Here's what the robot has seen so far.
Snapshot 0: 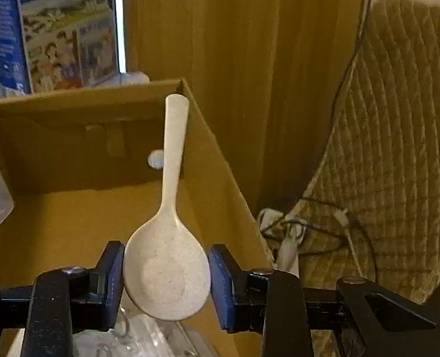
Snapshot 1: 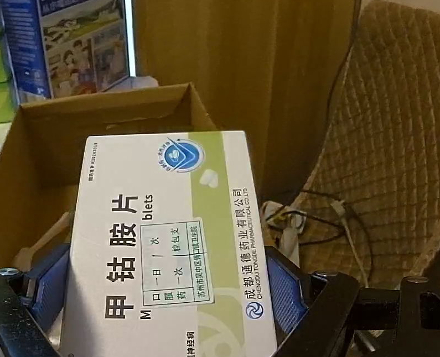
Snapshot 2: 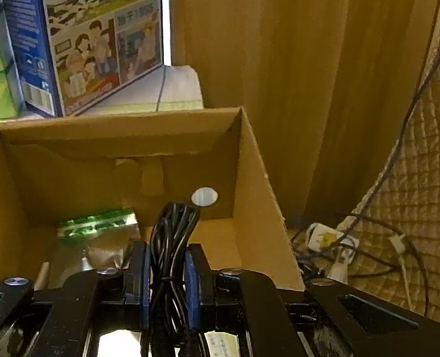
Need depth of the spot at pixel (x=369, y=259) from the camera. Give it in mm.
761 millimetres
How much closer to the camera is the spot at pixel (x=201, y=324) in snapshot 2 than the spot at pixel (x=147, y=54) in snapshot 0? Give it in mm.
652 millimetres
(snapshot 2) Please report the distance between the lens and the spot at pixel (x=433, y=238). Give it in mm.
634 millimetres
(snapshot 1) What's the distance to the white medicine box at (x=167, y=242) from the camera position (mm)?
133 millimetres
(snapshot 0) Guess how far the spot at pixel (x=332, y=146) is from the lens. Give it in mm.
851 millimetres
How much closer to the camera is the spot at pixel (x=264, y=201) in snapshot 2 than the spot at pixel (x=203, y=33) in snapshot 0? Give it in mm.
475 millimetres
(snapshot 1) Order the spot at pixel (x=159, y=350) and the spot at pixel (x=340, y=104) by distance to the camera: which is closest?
the spot at pixel (x=159, y=350)
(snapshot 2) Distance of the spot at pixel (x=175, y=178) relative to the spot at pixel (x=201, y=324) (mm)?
282 millimetres
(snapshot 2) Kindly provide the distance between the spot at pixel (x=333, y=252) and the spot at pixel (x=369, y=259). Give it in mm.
80 millimetres
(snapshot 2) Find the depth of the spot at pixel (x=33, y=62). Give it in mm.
485 millimetres
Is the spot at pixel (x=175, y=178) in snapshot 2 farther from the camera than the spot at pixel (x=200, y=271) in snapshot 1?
yep
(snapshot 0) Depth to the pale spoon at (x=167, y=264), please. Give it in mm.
131 millimetres
